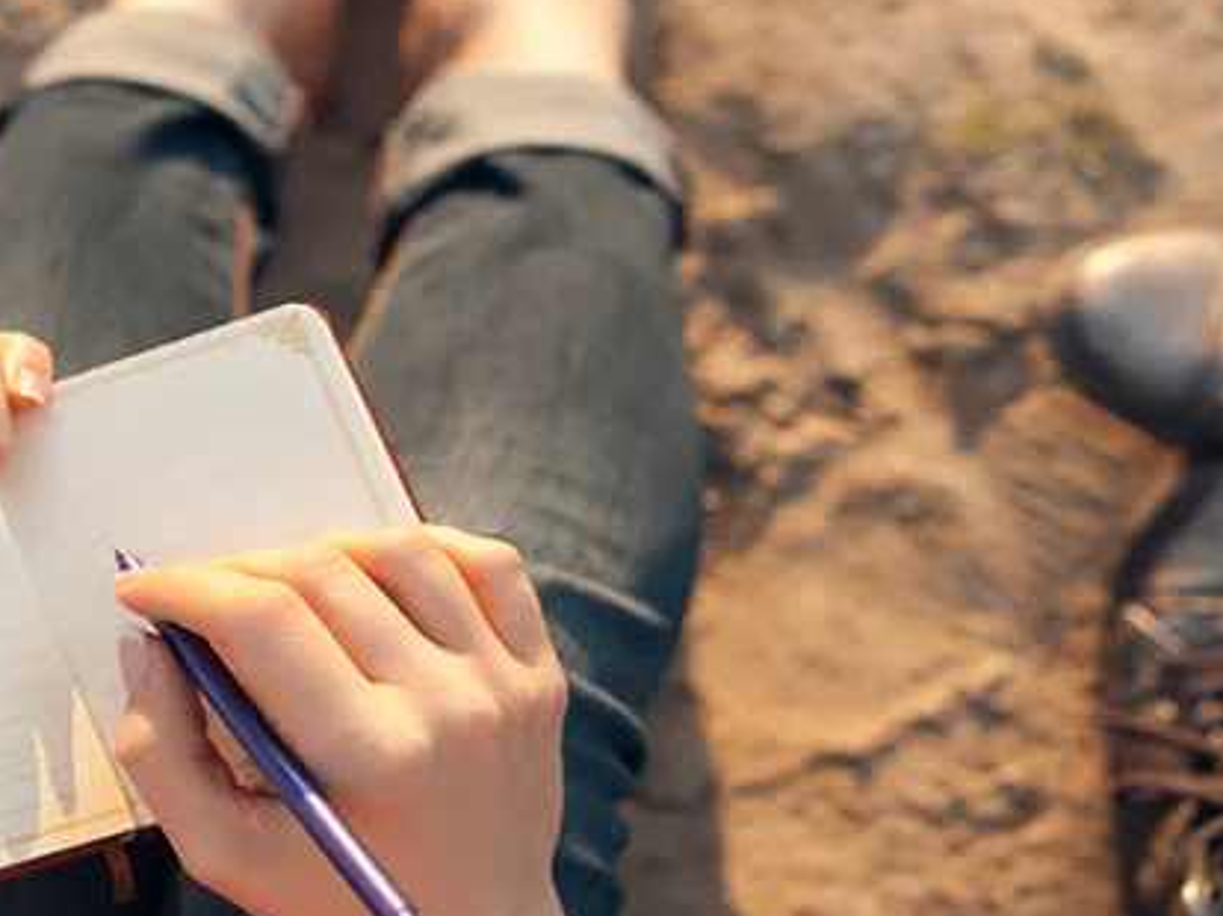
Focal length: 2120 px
How long is it, the rolled denim cuff located at (518,128)? Round it.

4 in

How far is it from the purple pencil located at (302,793) over to the blank page located at (187,477)? Round it.

5 in

The purple pencil located at (302,793) or the rolled denim cuff located at (518,128): which one is farther away from the camera?

the rolled denim cuff

How far off is the blank page located at (187,477) from whoever took this picture? Round it.

23 in

